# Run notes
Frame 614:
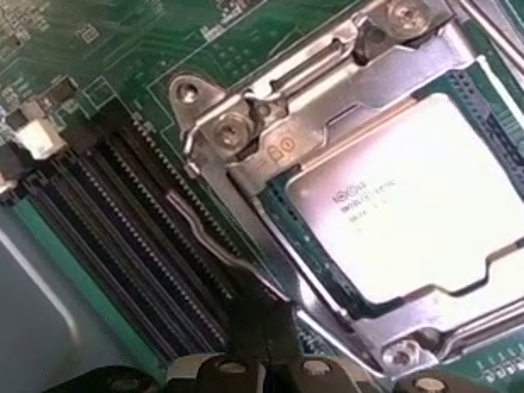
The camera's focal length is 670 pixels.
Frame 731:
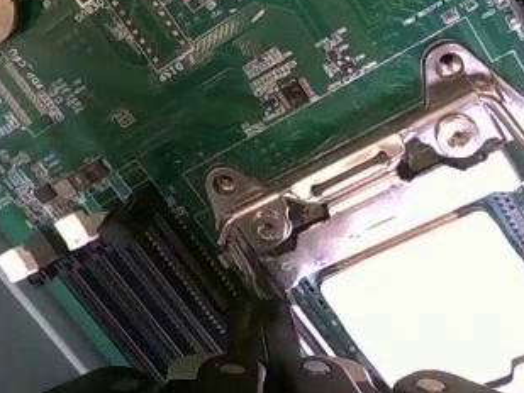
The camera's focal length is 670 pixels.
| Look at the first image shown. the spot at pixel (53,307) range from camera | 7 in. |
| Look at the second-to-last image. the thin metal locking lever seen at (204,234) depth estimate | 7 in. |
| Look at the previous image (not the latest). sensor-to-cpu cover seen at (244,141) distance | 6 in. |
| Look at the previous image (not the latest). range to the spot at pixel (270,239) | 6 in. |
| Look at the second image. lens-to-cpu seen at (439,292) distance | 6 in. |
